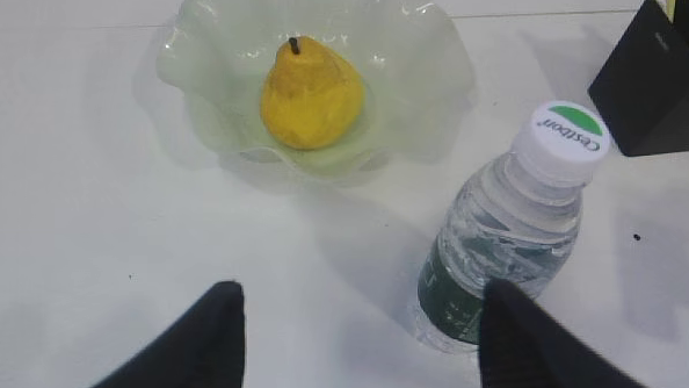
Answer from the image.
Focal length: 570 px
> Tell me how the hand must move, in its own frame, to be at the pale green plate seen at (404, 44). Report lengths in millimetres.
right by 37, up by 6, forward by 361
> In the left-right direction, how far is the bottle from the fingers? Report lengths in millimetres.
right by 65
> Is 900mm more than the distance from the fingertips to the black pen holder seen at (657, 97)?
Yes
> Please report the distance between the fingertips and the yellow pear. Report lengths in millimetres.
264
